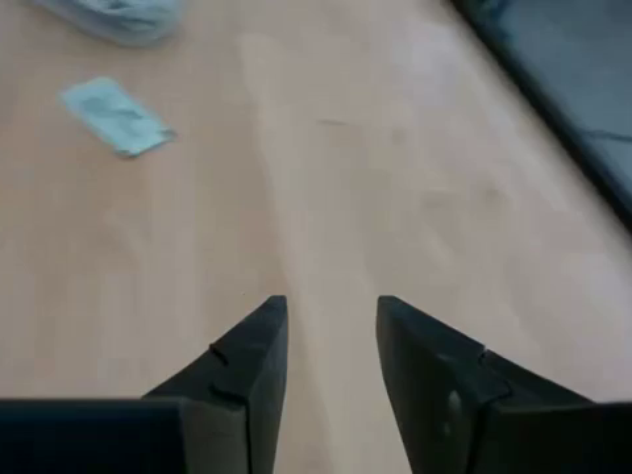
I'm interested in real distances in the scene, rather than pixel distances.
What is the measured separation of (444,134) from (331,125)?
0.107 m

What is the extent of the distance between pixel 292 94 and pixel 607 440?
0.309 metres

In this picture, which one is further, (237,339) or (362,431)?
(362,431)

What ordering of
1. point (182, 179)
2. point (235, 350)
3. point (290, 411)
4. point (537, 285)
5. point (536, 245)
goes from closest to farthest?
1. point (235, 350)
2. point (290, 411)
3. point (182, 179)
4. point (537, 285)
5. point (536, 245)

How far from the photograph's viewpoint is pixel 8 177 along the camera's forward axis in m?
0.195

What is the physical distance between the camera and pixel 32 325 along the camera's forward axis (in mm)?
161

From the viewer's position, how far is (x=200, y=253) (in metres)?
0.209

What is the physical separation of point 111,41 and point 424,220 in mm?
244

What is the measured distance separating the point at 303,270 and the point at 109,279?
9.5 centimetres

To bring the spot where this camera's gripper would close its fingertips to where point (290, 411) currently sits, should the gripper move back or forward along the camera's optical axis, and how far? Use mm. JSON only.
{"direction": "forward", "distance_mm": 70}

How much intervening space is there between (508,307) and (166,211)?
0.208 metres

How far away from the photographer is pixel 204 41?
0.321 m

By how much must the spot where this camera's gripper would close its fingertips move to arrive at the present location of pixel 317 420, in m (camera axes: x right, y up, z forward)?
(-0.003, -0.059, 0.072)

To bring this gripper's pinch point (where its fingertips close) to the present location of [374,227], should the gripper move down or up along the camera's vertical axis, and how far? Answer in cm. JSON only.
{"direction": "up", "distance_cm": 2.5}

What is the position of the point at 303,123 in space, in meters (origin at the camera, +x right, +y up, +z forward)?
(-0.010, 0.081, 0.303)

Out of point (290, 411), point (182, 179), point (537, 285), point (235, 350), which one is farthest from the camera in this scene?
point (537, 285)

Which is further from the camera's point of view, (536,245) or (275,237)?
(536,245)

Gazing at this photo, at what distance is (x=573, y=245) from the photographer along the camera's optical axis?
33.1cm

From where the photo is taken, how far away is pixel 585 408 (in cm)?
4.2

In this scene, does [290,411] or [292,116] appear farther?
[292,116]

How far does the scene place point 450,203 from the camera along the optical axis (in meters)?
0.307

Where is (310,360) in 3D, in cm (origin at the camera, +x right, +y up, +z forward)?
(-0.3, -5.7, 19.7)

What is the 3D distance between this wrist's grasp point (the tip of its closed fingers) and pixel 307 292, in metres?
0.110

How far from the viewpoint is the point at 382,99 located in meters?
0.361

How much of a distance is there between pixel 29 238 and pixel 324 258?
0.143 meters

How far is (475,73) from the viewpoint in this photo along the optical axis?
462mm

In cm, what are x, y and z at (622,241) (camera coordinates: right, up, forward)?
(24.7, -0.4, 35.9)
